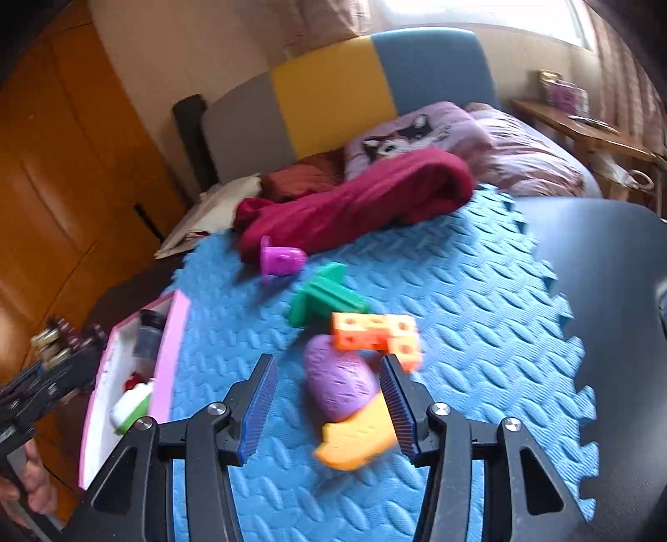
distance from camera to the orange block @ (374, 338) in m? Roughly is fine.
0.18 m

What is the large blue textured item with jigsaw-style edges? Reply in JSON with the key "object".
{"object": "foam mat"}

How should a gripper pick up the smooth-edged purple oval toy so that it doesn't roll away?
Close the jaws slowly and evenly around its middle, then lift it gently.

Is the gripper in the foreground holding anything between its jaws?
No, its jaws are open and not gripping anything.

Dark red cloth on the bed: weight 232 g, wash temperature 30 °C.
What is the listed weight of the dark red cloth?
232 g

